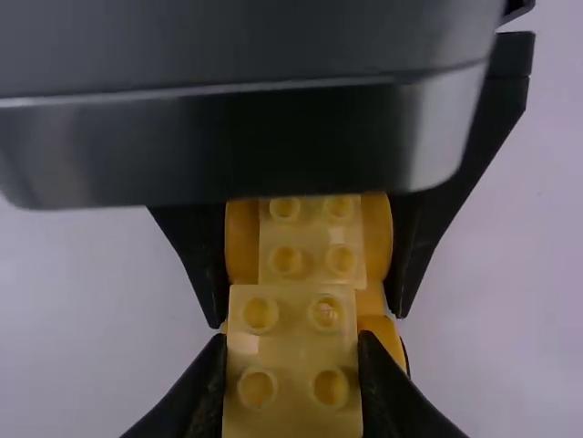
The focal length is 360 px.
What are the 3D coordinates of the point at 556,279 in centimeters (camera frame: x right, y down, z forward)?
(10.8, 2.3, 14.4)

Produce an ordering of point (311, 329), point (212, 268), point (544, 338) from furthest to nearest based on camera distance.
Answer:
1. point (544, 338)
2. point (212, 268)
3. point (311, 329)

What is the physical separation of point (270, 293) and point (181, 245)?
33mm

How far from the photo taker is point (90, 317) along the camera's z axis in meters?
0.136

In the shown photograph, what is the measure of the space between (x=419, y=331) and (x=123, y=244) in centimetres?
12.3

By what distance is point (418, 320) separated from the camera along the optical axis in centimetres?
13.8

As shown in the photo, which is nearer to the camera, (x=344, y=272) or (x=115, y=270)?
(x=344, y=272)

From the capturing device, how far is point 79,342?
0.133 metres

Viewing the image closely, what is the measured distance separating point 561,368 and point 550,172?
0.084 metres

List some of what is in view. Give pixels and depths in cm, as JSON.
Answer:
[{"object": "small yellow block", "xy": [293, 350], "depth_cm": 8.4}]

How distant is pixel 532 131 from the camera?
0.167 meters

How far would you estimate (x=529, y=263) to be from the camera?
14.6cm

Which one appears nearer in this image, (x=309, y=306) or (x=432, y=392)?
(x=309, y=306)

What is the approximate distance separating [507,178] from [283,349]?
0.436 feet

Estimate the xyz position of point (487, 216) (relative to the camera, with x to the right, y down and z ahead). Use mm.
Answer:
(84, -3, 153)

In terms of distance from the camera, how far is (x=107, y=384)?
0.423 feet

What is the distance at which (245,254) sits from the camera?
0.350 ft

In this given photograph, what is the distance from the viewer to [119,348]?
13.3 cm
